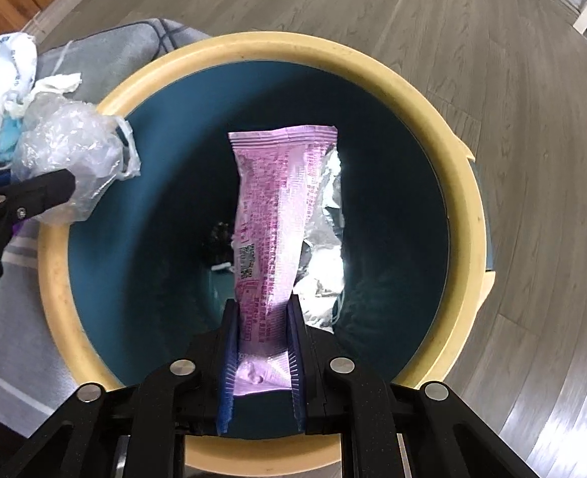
<question>From the trash bin at (460, 180), how far is point (234, 48)? Roughly is fine.</question>
<answer>About 16 centimetres.</answer>
<question>From where the camera stands, is point (122, 41) or the trash bin at (460, 180) closer?</question>
<answer>The trash bin at (460, 180).</answer>
<question>Camera distance of point (266, 278)? Roughly is fine.</question>
<answer>About 11 centimetres.</answer>
<question>I need to know which is nearer the camera, point (483, 406) or point (282, 346).</question>
<answer>Point (282, 346).</answer>
